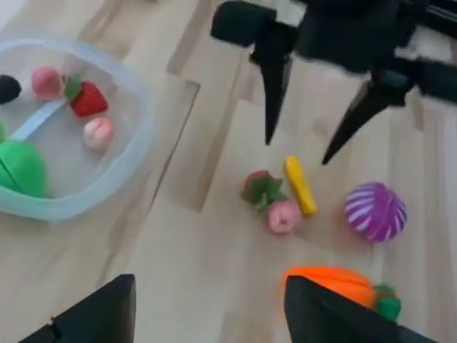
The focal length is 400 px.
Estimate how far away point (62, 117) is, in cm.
36.9
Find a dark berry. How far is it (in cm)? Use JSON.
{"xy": [6, 90], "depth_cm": 35.3}
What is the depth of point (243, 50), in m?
0.466
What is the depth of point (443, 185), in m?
0.427
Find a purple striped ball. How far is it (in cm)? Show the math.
Position in the image: (376, 212)
Opposite edges: (353, 189), (398, 234)
Size in pixels = √((398 − 353)² + (234 − 189)²) = 64 px
Actual size ≈ 5.5 cm
Depth = focal length × actual size ÷ size in pixels = 400 × 5.5 ÷ 64 = 34.4 cm
